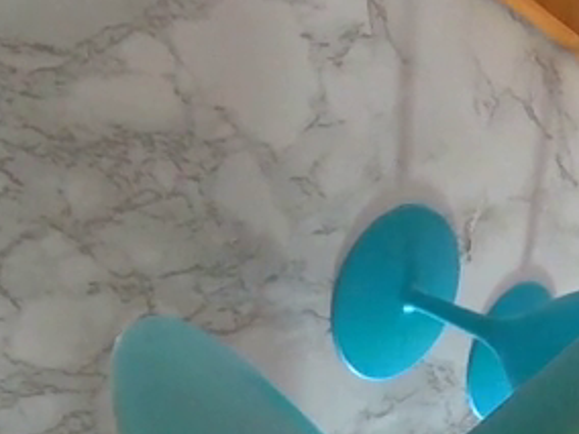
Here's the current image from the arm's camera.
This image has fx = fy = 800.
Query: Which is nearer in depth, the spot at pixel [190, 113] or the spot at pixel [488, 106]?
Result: The spot at pixel [190, 113]
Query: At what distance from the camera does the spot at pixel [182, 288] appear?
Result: 26.3 cm
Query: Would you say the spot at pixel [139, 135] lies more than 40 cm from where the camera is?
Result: No
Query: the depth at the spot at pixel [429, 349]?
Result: 35.2 cm
